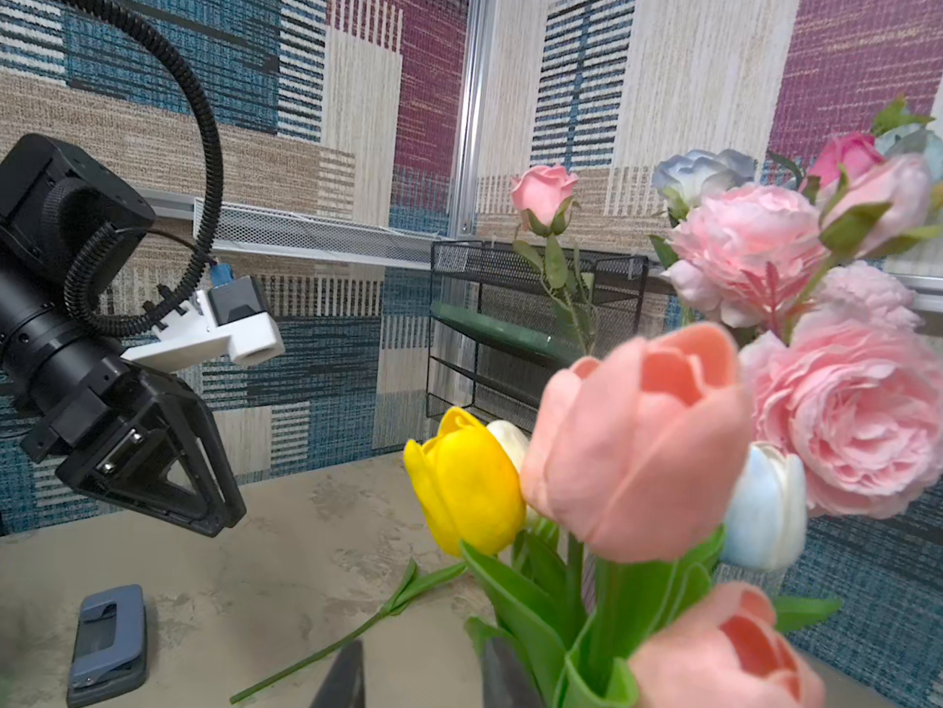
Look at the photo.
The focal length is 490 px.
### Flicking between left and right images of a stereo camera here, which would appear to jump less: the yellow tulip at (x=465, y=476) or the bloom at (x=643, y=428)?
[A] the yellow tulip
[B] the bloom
A

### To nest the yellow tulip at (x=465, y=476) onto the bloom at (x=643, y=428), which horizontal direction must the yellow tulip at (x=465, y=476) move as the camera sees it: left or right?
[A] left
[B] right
B

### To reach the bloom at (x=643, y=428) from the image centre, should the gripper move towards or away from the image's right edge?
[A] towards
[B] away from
A

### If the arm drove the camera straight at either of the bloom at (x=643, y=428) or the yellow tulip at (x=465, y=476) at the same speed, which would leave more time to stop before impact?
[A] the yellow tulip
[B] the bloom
A

